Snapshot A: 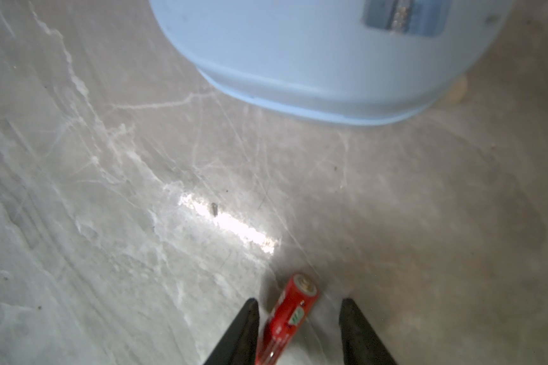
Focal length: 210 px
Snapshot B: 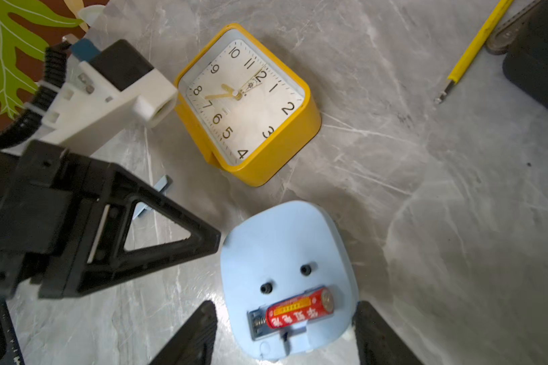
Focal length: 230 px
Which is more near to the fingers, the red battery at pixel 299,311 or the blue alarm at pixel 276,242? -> The red battery
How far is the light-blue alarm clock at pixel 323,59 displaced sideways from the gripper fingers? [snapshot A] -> Right: 6 millimeters
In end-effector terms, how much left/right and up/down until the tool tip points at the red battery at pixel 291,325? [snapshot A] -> Left: 3 millimeters, down: 3 millimeters
